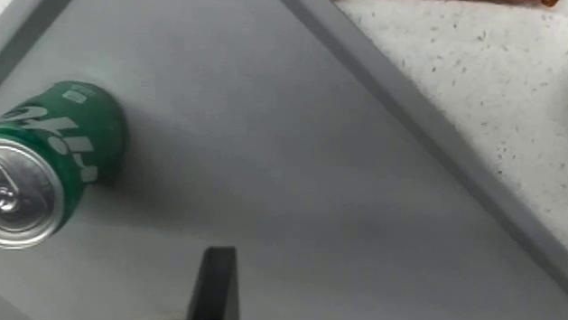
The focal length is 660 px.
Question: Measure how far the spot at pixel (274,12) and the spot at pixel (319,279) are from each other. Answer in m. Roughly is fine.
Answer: 0.17 metres

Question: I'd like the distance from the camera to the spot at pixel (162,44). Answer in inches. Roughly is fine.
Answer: 15 inches

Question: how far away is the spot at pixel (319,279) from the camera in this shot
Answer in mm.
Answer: 416 millimetres

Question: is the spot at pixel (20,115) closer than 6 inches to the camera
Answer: nope

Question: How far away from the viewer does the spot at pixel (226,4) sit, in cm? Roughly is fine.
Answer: 36 centimetres

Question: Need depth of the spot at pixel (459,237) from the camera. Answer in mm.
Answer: 404 millimetres

